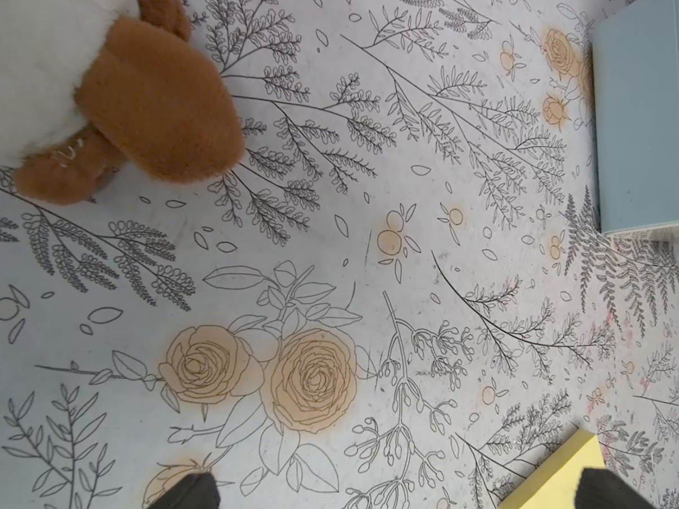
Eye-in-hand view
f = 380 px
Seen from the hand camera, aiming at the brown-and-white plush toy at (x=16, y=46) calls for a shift up.
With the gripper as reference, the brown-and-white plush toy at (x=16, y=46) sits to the left.
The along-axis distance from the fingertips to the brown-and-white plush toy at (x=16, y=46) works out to 4 centimetres.
